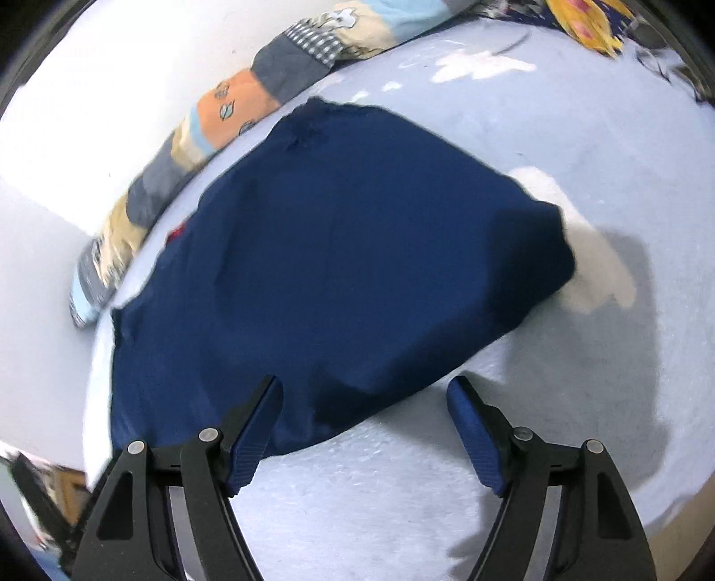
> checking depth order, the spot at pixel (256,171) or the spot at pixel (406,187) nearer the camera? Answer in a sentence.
Comparing the spot at pixel (256,171) with the spot at pixel (406,187), the nearer to the camera is the spot at pixel (406,187).
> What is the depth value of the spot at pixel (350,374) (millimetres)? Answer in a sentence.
Looking through the camera, the spot at pixel (350,374) is about 116 mm away.
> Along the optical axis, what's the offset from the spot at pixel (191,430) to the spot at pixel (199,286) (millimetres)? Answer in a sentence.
The spot at pixel (199,286) sits deeper in the scene than the spot at pixel (191,430), by 51 mm.
